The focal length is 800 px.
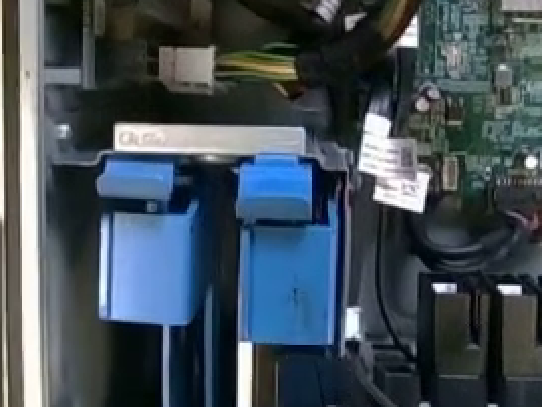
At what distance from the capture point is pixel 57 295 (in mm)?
198

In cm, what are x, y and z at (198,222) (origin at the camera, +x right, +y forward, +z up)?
(-1.8, 19.2, -0.4)

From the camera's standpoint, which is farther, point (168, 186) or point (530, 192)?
point (530, 192)

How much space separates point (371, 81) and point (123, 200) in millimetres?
113

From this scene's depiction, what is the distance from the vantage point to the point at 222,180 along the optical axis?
8.19 inches

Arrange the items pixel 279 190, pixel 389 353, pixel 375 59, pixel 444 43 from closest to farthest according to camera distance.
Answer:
1. pixel 279 190
2. pixel 375 59
3. pixel 389 353
4. pixel 444 43

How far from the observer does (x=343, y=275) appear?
19.5cm

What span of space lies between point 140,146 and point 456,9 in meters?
0.175

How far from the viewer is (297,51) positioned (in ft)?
0.821

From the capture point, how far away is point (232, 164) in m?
0.191

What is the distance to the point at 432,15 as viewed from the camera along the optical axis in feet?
1.018

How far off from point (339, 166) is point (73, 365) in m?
0.093

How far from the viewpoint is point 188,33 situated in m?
0.287

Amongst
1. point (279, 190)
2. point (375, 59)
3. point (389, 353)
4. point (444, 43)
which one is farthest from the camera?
point (444, 43)

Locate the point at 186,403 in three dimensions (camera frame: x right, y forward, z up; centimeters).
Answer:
(-2.4, 23.0, -5.7)

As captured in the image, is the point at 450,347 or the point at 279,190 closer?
the point at 279,190

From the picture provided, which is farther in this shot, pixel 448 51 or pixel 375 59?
pixel 448 51

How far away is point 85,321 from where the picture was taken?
0.729ft

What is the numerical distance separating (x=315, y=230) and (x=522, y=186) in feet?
0.523

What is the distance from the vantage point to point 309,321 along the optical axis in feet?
0.608

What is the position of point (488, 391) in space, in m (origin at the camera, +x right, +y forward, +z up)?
(0.068, 0.254, -0.059)

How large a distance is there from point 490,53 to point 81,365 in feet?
0.641

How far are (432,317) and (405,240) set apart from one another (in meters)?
0.073
